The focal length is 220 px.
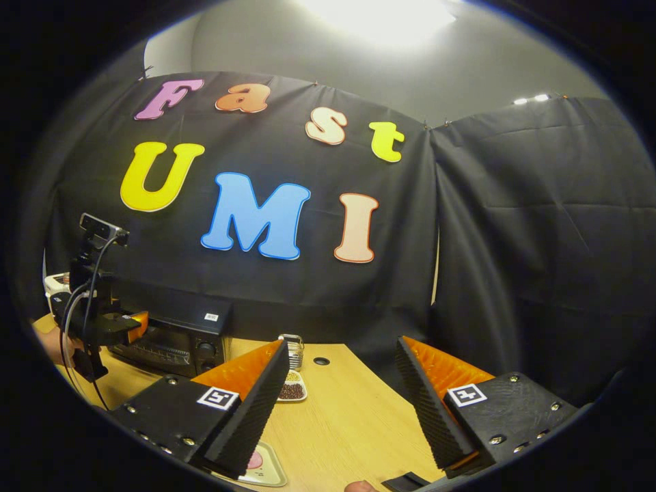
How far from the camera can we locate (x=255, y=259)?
0.705 meters

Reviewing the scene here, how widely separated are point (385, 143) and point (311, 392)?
1.160 m

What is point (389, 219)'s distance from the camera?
89.5 centimetres

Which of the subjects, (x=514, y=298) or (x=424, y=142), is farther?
(x=424, y=142)

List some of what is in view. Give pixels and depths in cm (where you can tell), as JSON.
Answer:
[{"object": "pale tray", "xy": [266, 469]}, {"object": "table", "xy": [345, 416], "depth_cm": 34.1}, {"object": "oven", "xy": [173, 335], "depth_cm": 32.9}]

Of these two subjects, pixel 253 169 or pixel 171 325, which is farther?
pixel 253 169

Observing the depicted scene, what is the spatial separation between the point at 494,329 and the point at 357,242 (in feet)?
2.380

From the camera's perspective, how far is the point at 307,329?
75.4 cm

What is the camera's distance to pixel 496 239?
74.0cm

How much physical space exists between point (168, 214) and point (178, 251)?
6.05 inches

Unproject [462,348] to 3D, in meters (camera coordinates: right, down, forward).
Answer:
(0.587, 0.512, 0.729)

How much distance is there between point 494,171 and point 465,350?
0.939m

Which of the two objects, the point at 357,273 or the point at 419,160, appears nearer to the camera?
the point at 357,273

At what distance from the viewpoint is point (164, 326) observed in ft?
1.061

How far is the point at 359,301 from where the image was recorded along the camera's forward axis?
2.690 ft

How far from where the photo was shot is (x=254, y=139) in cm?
71.9

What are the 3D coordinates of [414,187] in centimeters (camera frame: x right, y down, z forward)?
(41.5, -32.4, 97.0)

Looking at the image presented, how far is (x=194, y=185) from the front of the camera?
0.638m
